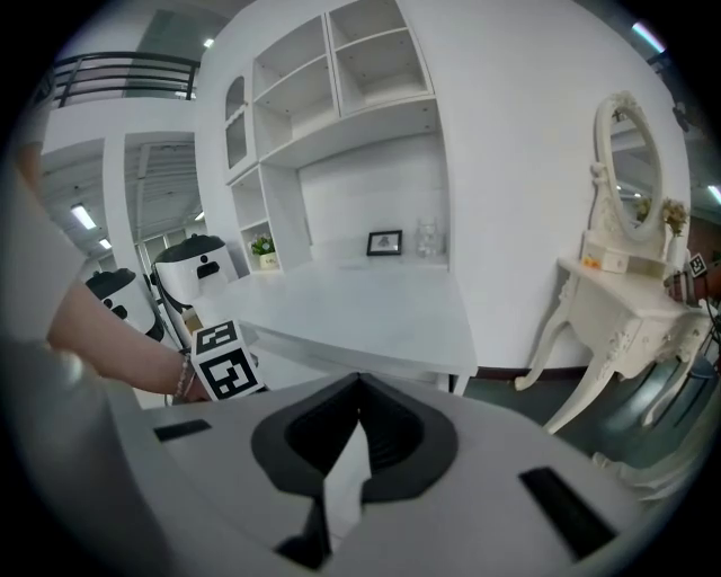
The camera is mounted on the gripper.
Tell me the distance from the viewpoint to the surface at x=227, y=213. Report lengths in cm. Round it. 109 centimeters
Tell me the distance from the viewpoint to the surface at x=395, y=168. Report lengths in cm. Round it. 60 centimeters
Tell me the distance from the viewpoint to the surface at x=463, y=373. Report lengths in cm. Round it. 18 centimeters
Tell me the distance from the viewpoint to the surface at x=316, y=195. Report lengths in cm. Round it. 78 centimeters
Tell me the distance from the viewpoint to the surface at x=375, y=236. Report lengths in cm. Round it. 74 centimeters
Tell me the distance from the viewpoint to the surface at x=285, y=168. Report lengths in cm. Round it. 68 centimeters
